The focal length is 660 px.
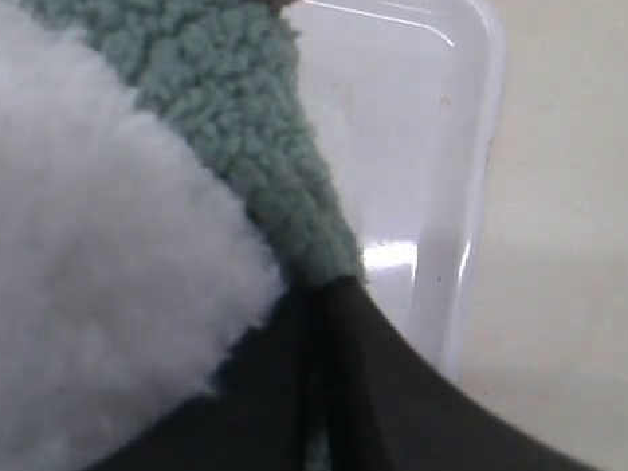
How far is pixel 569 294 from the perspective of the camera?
26.4 cm

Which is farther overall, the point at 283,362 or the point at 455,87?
the point at 455,87

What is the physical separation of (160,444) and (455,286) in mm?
204

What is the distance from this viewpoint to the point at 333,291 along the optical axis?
0.111 metres

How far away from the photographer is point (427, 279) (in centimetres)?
25.8

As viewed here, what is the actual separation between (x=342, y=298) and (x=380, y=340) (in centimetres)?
1.5

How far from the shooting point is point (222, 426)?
0.236ft

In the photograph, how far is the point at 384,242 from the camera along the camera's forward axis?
0.841 feet

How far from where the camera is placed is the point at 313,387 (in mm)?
112

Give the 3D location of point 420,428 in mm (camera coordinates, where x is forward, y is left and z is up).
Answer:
(71, -11, -20)

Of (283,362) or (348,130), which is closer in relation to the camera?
(283,362)

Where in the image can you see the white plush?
(23,267)

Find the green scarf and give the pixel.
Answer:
(226, 134)

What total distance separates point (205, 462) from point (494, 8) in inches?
9.52

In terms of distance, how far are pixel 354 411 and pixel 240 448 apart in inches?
0.68

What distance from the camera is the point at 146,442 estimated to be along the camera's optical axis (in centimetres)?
6.9

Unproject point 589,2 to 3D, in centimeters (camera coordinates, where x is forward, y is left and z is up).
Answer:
(26.6, -11.1, 9.4)

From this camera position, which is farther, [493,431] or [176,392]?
[176,392]

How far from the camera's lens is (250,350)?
9.1cm
